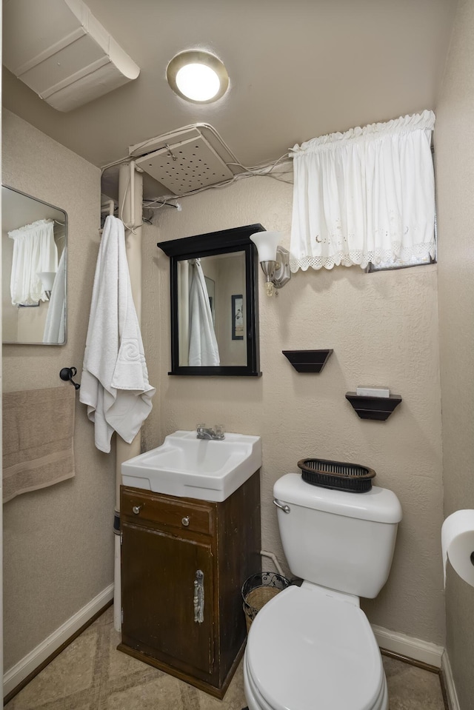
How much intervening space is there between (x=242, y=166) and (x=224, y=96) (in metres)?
0.45

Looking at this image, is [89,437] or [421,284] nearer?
[421,284]

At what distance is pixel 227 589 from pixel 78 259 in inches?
65.9

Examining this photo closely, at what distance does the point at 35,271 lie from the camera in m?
1.48

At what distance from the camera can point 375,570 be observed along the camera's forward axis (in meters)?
1.30

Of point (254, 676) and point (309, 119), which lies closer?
point (254, 676)

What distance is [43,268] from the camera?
150 cm

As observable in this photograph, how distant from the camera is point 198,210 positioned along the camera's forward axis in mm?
1963

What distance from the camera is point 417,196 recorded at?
4.70 feet

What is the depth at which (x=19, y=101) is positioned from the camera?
4.39ft

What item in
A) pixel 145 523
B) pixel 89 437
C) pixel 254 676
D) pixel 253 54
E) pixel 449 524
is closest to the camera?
pixel 449 524

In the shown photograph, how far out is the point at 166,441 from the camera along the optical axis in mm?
1866

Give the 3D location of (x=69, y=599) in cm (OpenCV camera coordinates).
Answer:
(-81, 117, 162)

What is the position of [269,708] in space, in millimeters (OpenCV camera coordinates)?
(88, 938, 894)

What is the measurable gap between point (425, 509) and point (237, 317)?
1.26 metres

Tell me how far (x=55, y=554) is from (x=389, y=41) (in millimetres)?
2412

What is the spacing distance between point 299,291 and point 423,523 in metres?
1.19

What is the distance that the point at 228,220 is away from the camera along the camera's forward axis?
1879mm

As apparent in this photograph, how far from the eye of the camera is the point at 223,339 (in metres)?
1.88

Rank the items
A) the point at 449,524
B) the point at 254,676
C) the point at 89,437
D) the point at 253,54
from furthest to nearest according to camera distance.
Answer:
the point at 89,437
the point at 253,54
the point at 254,676
the point at 449,524

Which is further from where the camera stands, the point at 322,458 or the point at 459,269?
the point at 322,458

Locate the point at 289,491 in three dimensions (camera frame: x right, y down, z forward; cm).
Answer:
(22, 59, 144)

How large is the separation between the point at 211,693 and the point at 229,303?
1712 millimetres
